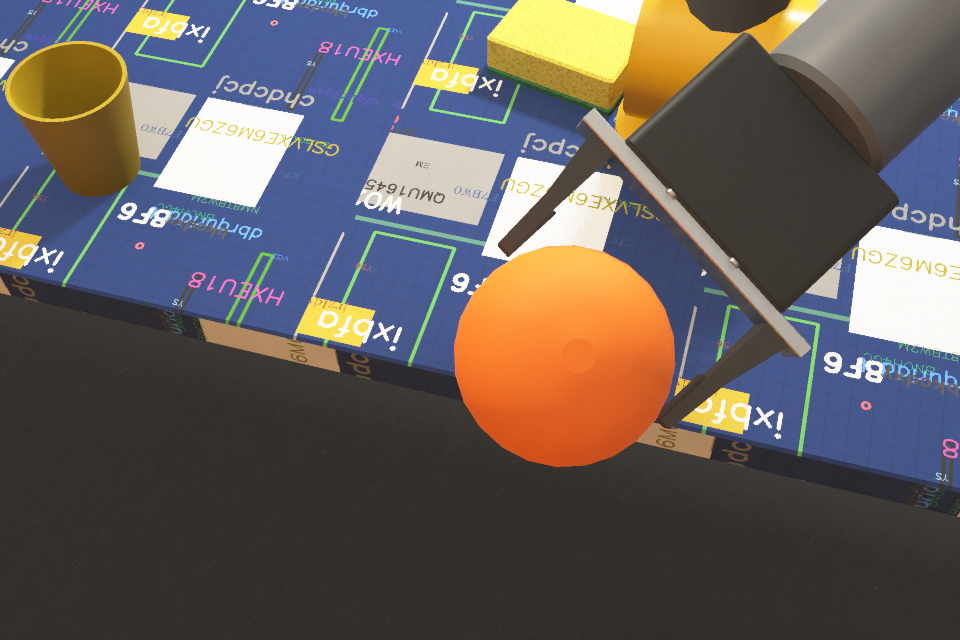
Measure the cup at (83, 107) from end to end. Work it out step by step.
True span ≈ 10.4 cm
Edge pixels: (43, 48), (133, 179)
Span in the image = √((133 − 43)² + (179 − 48)²) = 159 px
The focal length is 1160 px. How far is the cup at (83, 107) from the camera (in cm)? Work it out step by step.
Distance = focal length × true span / span in the image = 1160 × 10.4 / 159 = 75.9 cm
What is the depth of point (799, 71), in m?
0.41
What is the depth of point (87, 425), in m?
1.54
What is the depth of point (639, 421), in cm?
39.9
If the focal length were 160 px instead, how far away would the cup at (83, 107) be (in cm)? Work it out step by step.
Distance = focal length × true span / span in the image = 160 × 10.4 / 159 = 10.5 cm
